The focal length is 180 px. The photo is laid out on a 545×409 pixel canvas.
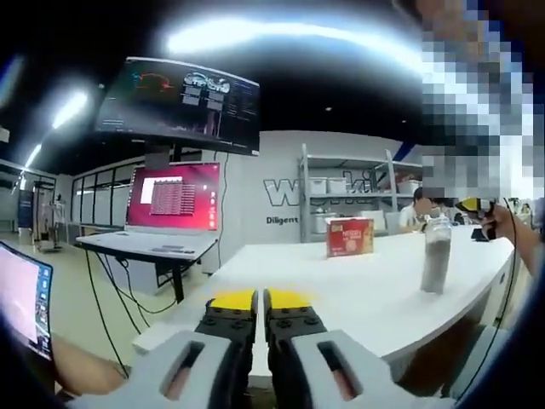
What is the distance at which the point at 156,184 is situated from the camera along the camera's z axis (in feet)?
1.739

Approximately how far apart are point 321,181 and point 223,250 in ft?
5.968

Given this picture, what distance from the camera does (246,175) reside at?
118.61 inches

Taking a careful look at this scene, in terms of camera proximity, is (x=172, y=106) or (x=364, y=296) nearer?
(x=364, y=296)

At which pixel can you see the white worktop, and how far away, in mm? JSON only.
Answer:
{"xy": [358, 290], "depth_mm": 373}

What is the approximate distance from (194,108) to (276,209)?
253.6cm

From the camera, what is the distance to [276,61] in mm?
1588

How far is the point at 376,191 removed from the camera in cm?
290.2

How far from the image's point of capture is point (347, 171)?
298.7 cm

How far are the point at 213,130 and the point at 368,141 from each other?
3501 mm

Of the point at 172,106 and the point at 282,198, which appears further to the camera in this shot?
the point at 282,198

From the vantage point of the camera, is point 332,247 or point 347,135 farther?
point 347,135

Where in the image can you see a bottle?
[435, 254]

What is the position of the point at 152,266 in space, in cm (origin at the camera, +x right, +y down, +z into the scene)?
(-131.3, 68.5, 168.9)

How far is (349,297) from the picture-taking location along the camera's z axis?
340 millimetres

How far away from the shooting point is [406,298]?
26.0cm

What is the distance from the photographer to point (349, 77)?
172.5 cm

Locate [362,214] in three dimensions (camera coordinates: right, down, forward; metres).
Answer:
(1.436, 0.117, 2.455)

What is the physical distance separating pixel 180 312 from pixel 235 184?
8.538ft

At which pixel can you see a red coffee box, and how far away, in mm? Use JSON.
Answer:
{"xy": [349, 236], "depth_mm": 760}
